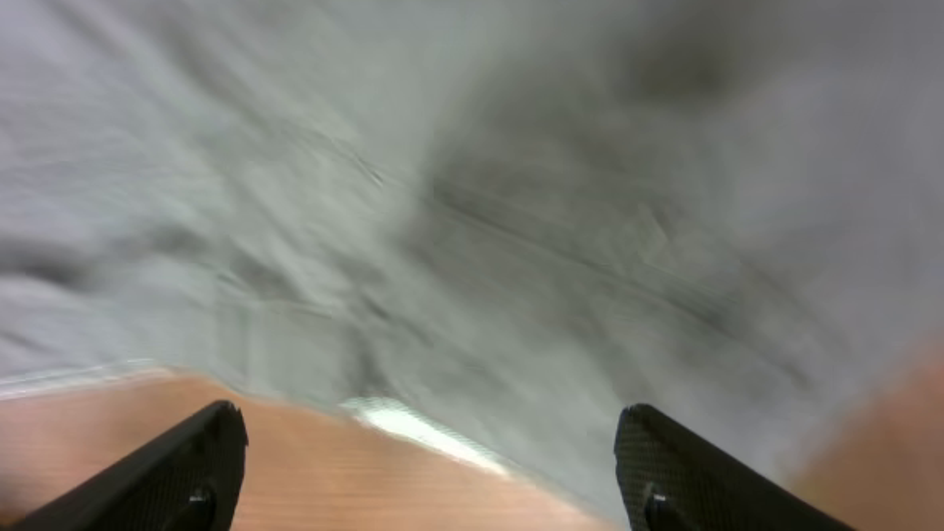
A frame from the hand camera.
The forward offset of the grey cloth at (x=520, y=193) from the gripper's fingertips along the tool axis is 87 millimeters.
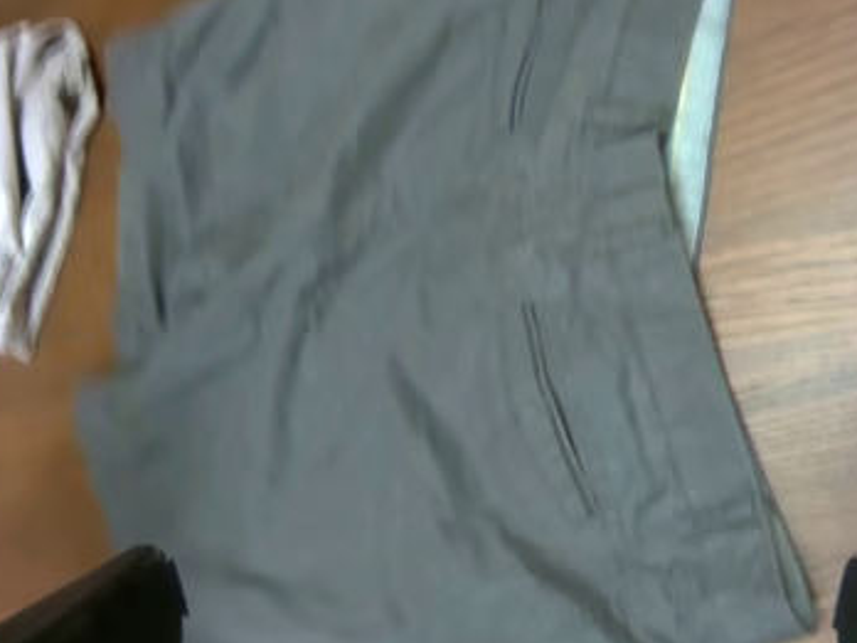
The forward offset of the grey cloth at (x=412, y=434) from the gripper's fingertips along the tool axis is 361 millimeters.
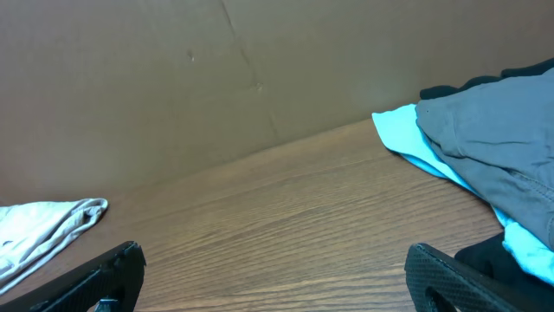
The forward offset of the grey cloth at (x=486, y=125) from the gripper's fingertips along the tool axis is 251 millimeters.
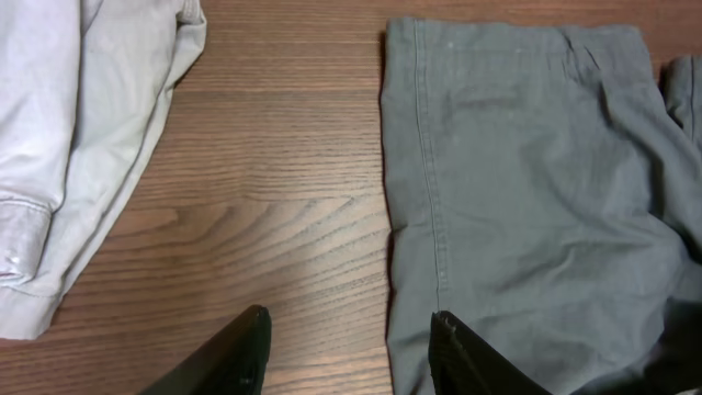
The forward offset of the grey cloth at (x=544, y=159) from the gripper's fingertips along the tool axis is 244 millimeters.
